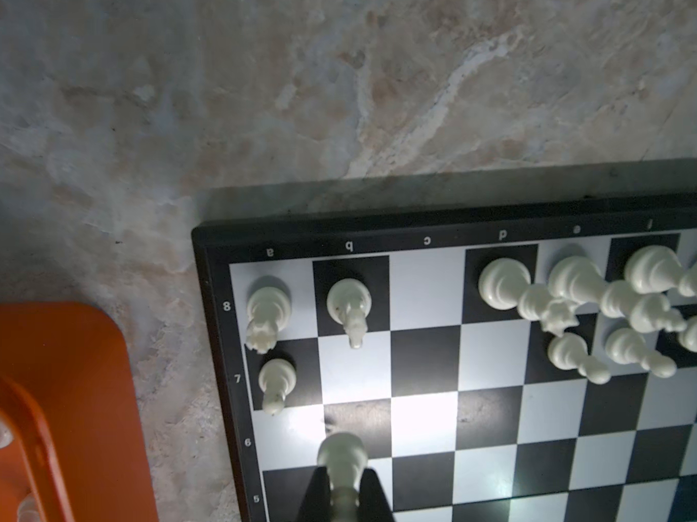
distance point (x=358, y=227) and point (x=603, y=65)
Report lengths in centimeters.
Best guess: 12.0cm.
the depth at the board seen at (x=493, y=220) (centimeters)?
Roughly 14.3cm from the viewpoint.
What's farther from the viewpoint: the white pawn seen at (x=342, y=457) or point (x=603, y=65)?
It's point (x=603, y=65).
